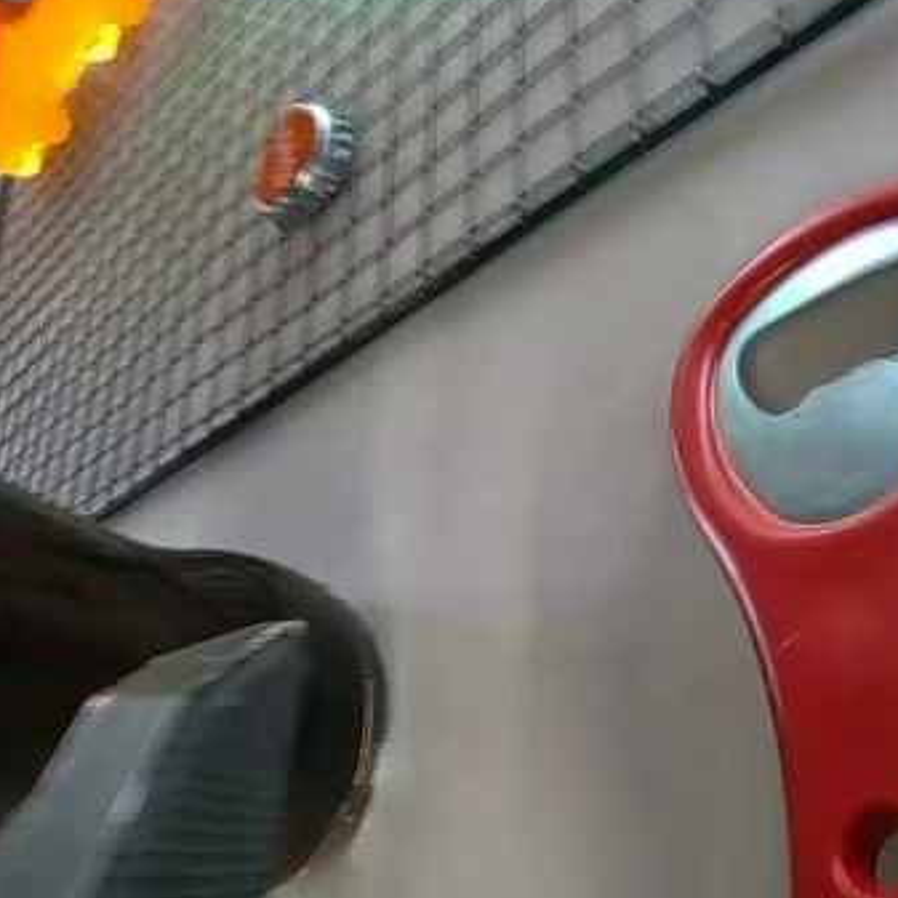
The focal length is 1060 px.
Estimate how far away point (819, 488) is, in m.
0.104
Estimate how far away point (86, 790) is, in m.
0.068
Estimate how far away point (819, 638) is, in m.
0.096
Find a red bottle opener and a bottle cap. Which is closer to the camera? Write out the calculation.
Red bottle opener: at (864, 584), depth: about 9.5 cm
Bottle cap: at (302, 158), depth: about 21.8 cm
Compare the depths: 9.5 < 21.8
Closer: red bottle opener
